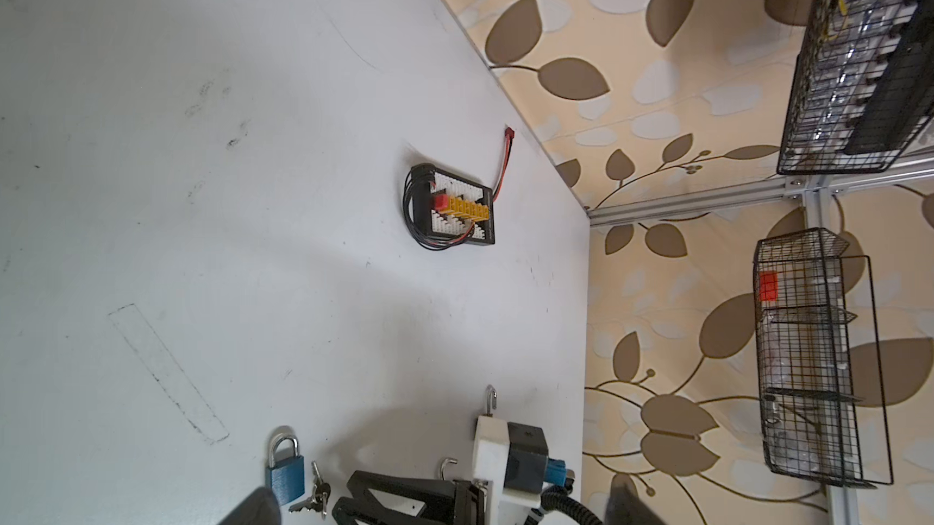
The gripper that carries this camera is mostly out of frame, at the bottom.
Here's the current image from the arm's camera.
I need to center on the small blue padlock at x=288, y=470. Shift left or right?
Left.
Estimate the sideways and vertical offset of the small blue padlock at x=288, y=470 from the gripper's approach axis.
Left 10.4 cm, then down 11.8 cm.
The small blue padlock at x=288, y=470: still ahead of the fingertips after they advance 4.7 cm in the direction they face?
Yes.
